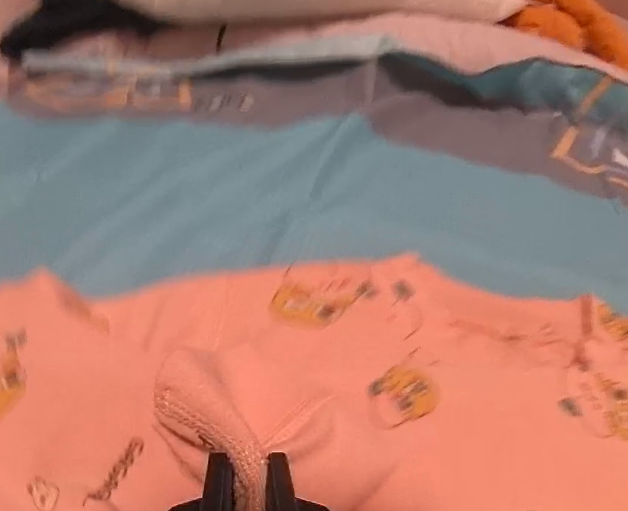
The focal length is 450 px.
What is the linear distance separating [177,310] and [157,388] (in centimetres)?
5.4

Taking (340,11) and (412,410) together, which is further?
(340,11)

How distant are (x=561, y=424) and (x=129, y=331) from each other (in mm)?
194

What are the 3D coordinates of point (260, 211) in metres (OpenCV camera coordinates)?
(-0.031, -0.027, 0.273)

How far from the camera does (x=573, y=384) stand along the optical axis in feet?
0.58

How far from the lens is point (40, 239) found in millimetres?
256

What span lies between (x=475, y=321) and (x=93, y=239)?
0.705 ft

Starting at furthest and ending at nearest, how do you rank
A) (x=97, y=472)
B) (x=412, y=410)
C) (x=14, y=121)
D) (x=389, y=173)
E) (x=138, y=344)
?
(x=14, y=121)
(x=389, y=173)
(x=138, y=344)
(x=412, y=410)
(x=97, y=472)

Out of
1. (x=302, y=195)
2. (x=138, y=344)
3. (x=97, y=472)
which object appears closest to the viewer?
(x=97, y=472)

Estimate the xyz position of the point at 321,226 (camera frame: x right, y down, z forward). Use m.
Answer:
(0.004, -0.017, 0.265)

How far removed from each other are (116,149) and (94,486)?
0.29 meters

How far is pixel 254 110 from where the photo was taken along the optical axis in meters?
0.41

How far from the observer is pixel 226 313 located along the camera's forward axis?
0.21 metres

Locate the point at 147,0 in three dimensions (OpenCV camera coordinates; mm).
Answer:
(-172, -303, 440)

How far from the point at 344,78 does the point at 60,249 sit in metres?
0.32

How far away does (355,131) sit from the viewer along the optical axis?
343 millimetres

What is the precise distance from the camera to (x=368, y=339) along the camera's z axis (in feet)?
0.64

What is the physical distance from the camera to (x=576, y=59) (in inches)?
16.15

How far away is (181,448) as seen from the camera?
0.470 feet

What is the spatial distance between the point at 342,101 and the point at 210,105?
0.12 metres

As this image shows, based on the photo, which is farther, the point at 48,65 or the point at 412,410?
the point at 48,65

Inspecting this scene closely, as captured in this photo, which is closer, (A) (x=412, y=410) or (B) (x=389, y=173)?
(A) (x=412, y=410)

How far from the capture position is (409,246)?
0.840ft
